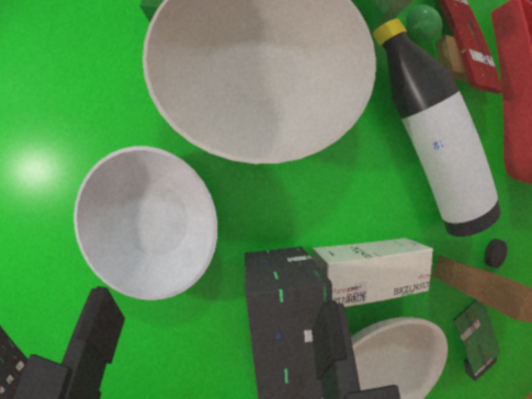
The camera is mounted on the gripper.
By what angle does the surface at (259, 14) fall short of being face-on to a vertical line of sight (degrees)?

36

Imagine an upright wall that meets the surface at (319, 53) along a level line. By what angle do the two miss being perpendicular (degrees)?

38

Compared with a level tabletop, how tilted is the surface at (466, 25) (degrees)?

10

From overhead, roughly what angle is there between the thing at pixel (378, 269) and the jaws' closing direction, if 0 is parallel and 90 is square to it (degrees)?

4

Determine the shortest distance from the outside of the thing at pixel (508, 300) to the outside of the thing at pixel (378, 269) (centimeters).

3.9

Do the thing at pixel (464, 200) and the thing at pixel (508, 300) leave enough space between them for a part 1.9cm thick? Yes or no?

Yes.

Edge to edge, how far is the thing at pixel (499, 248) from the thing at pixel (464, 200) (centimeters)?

6.6

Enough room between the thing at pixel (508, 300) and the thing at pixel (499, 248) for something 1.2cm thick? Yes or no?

No.

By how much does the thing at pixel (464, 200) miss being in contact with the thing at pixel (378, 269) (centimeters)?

3.6

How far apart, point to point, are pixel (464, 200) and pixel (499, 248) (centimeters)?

13.5

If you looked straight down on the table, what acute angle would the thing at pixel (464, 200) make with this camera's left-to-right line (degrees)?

62

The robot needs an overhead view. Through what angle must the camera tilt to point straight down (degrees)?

6

